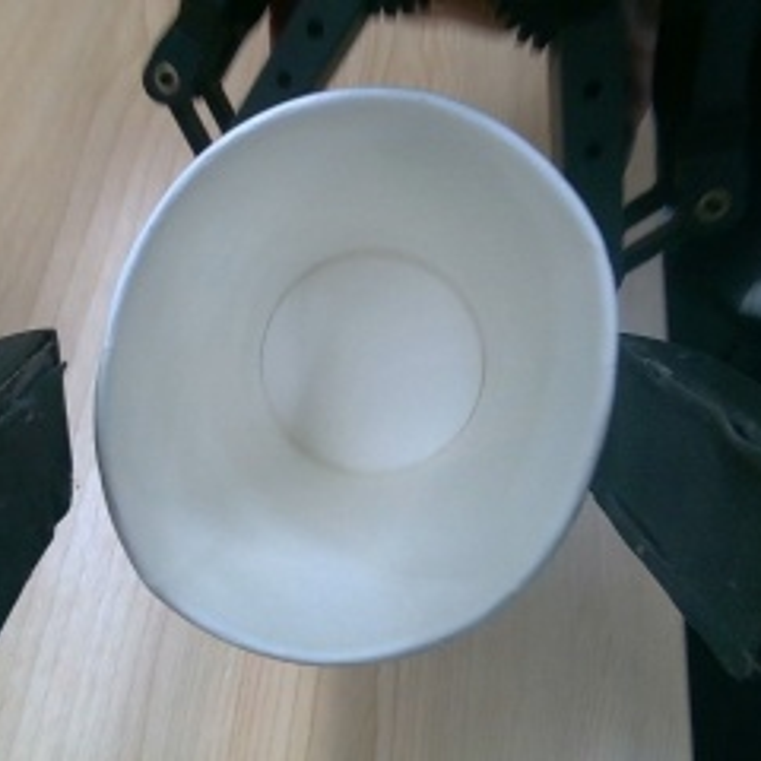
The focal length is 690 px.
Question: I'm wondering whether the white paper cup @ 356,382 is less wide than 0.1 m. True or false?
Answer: true

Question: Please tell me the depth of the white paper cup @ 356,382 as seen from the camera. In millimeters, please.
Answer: Its depth is about 112 mm.

